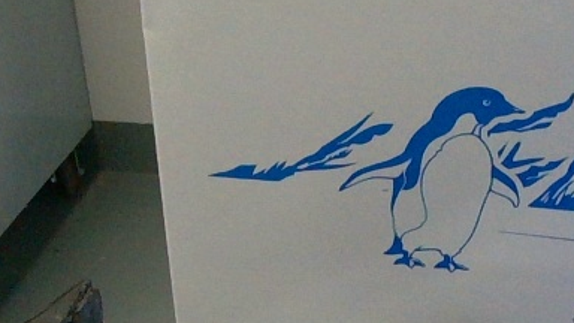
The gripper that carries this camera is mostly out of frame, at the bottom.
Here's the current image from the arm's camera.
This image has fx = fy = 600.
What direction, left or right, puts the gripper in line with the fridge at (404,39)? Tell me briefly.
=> My answer: right.
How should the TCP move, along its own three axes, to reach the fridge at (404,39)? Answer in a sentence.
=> It's 2.2 in right, 1.0 in down and 9.5 in forward in the gripper's frame.
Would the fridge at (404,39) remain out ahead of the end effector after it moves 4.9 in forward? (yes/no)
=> yes
